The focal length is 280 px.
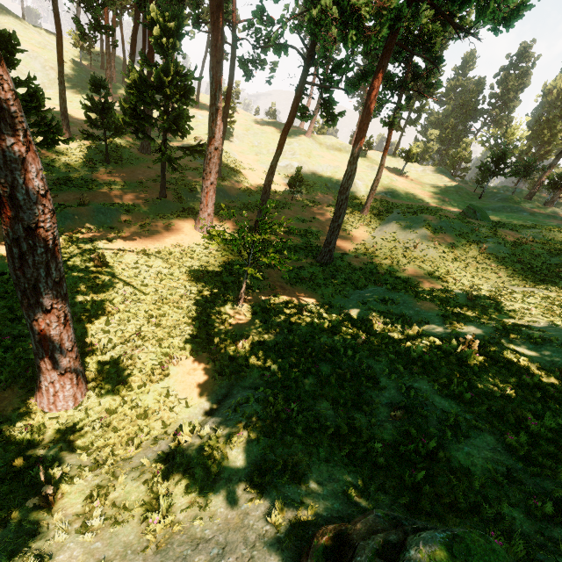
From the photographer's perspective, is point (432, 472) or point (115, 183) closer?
point (432, 472)

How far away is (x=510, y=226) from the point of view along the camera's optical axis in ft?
88.5

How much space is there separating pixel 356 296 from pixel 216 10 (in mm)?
15725

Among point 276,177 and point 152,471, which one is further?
point 276,177

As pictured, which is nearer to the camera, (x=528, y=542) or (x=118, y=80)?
(x=528, y=542)

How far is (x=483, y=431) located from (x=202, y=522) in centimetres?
672

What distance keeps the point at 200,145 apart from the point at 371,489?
21.6 metres

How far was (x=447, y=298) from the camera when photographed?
1538 cm

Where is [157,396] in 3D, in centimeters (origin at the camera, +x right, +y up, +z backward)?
(-401, -375, -912)

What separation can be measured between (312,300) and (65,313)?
36.6ft

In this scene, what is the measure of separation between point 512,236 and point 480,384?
2237 cm

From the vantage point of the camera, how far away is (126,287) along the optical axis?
1345 cm

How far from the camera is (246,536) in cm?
486

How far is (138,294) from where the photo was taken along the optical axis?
43.4 feet

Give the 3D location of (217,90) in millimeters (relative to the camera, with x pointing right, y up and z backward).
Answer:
(-3499, 10498, -15445)

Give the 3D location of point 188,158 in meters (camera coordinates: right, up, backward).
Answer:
(-10.44, 13.81, -31.67)

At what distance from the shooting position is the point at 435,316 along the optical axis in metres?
12.7

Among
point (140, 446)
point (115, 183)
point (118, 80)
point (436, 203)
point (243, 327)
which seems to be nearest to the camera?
point (140, 446)

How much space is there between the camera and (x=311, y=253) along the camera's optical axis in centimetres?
2092

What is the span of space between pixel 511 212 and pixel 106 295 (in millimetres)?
43186

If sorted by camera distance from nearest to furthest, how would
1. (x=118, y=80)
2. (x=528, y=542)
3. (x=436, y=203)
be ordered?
1. (x=528, y=542)
2. (x=436, y=203)
3. (x=118, y=80)

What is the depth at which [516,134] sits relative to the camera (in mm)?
51031

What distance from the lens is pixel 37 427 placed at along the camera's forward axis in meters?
7.41
